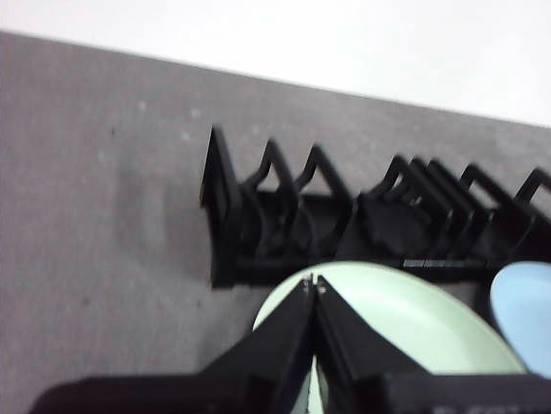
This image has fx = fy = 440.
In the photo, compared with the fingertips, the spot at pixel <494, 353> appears lower.
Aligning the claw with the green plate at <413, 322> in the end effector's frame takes 82 millimetres to the right and 148 millimetres down.
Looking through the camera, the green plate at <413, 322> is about 362 millimetres away.
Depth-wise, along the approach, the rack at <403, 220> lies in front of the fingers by 297 millimetres.
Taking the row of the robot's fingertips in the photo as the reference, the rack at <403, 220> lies above it.
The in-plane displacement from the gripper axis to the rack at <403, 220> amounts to 91 millimetres to the right and 103 millimetres down.
